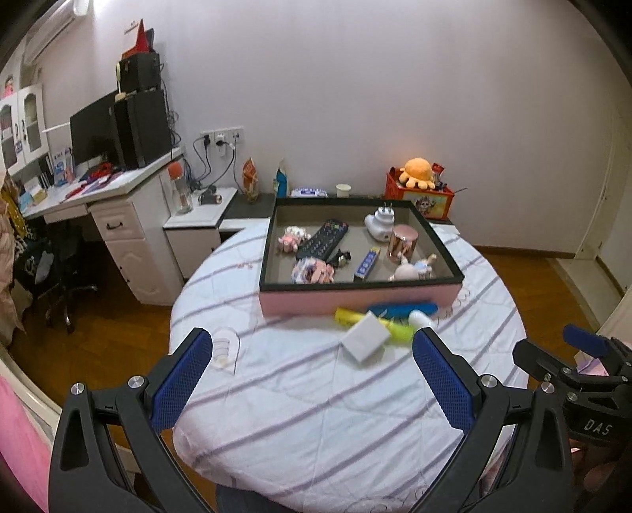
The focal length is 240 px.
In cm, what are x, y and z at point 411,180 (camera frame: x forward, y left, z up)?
(108.3, -50.1, 39.3)

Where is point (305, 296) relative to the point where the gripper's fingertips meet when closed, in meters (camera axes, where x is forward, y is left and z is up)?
(0.167, 0.006, -0.011)

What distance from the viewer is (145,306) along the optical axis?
119.6 centimetres

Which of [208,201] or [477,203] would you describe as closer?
[208,201]

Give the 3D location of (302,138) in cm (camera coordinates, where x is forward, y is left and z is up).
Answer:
(115.6, 4.1, 63.1)

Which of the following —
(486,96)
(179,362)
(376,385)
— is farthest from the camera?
(486,96)

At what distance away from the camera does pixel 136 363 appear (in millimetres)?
909

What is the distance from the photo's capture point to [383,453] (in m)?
0.178

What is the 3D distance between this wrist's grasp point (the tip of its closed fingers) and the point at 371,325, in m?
0.161

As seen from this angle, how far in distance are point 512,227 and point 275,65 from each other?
198.9 centimetres

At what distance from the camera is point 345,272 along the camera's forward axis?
38.2cm

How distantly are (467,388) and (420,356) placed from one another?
39 millimetres

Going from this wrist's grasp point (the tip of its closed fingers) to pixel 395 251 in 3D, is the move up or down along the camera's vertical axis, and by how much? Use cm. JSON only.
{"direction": "up", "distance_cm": 4.9}

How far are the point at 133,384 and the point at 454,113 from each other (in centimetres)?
153.0

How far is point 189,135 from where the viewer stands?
1.120m

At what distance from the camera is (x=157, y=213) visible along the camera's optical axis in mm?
988

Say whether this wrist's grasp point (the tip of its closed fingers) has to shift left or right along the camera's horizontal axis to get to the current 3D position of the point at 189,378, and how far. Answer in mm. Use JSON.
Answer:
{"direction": "left", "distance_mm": 49}

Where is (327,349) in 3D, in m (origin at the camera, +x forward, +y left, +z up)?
(0.281, -0.021, -0.109)

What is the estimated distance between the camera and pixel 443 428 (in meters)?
0.189

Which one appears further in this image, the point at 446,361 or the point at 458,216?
the point at 458,216

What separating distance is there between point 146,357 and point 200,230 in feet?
2.310

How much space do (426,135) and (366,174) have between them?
16.59 inches

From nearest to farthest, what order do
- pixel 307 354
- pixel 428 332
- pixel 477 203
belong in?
1. pixel 428 332
2. pixel 307 354
3. pixel 477 203

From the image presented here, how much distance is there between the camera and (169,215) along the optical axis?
1092mm

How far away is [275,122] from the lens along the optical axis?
3.608 ft

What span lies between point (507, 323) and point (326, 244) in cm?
34.0
